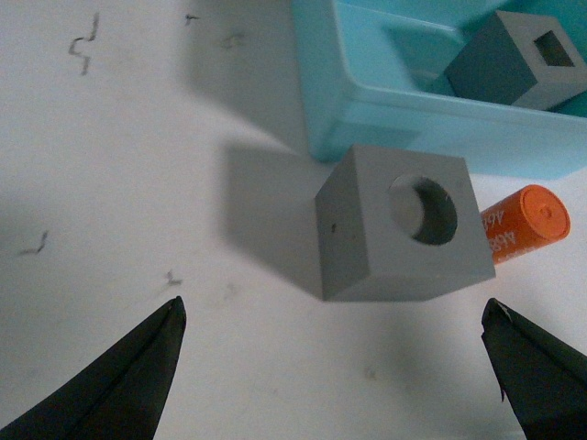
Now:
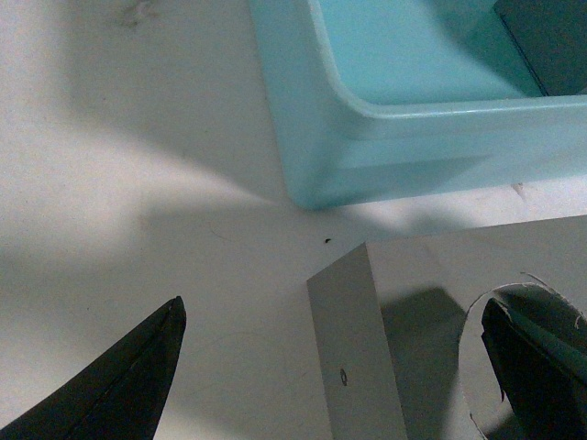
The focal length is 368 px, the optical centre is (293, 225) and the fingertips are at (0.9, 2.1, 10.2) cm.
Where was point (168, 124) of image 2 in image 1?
[243, 102]
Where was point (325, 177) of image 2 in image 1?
[334, 129]
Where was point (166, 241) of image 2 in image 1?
[236, 164]
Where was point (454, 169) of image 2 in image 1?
[401, 141]
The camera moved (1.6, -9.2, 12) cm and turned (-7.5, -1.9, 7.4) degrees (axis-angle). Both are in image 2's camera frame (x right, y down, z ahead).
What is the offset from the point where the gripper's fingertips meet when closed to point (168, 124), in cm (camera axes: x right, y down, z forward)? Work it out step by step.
Same point in image 1: (243, 102)
Lens distortion: small
Without the rotation = (243, 102) rotated by (7.5, 1.9, -7.4) degrees = (234, 54)
Disparity in y = 54 - 124 = -70 px
Pixels from centre = 54 - 225 = -171 px
Depth = (focal length · move down - pixels from centre · move ahead) / disparity = (368 · (-9.2) - (-171) · 12) / (-70) = (-3385.6 - (-2052)) / (-70) = -1333.6 / (-70) = 19.1 cm
Right of the camera = (x - centre x) · depth / focal length = (168 - 293) · 19.1 / 368 = -6.5 cm
Down from the camera = (y - centre y) · depth / focal length = (124 - 225) · 19.1 / 368 = -5.2 cm
From the fingertips = (right, down, depth) - fingertips = (-6.5, -5.2, 19.1) - (0.9, 2.1, 10.2) = (-7.4, -7.3, 8.9) cm
Between the fingers? no
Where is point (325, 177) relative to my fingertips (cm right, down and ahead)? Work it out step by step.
Same point in image 1: (334, 129)
Lens distortion: small
Without the rotation = (334, 129) rotated by (7.5, 1.9, -7.4) degrees = (332, 69)
Disparity in y = 69 - 177 = -108 px
Pixels from centre = 69 - 225 = -156 px
Depth = (focal length · move down - pixels from centre · move ahead) / disparity = (368 · (-9.2) - (-156) · 12) / (-108) = (-3385.6 - (-1872)) / (-108) = -1513.6 / (-108) = 14.0 cm
Right of the camera = (x - centre x) · depth / focal length = (325 - 293) · 14.0 / 368 = 1.2 cm
Down from the camera = (y - centre y) · depth / focal length = (177 - 225) · 14.0 / 368 = -1.8 cm
From the fingertips = (right, down, depth) - fingertips = (1.2, -1.8, 14.0) - (0.9, 2.1, 10.2) = (0.3, -3.9, 3.8) cm
Between the fingers? no
